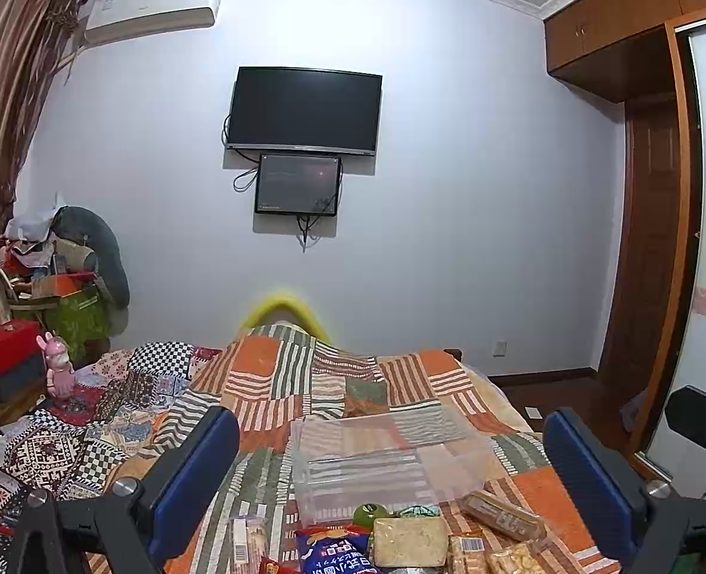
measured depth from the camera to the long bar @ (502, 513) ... 33.4 centimeters.
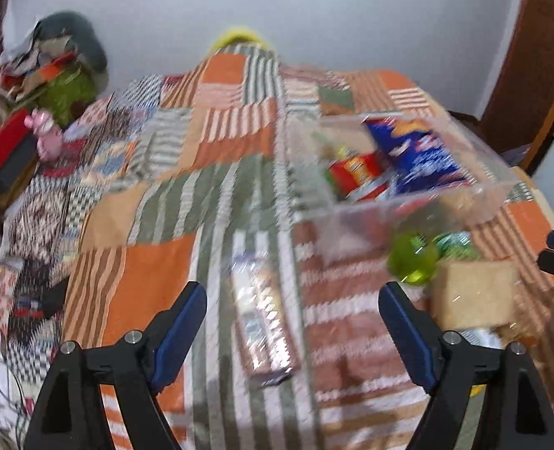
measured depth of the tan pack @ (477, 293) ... 15.2 centimeters.
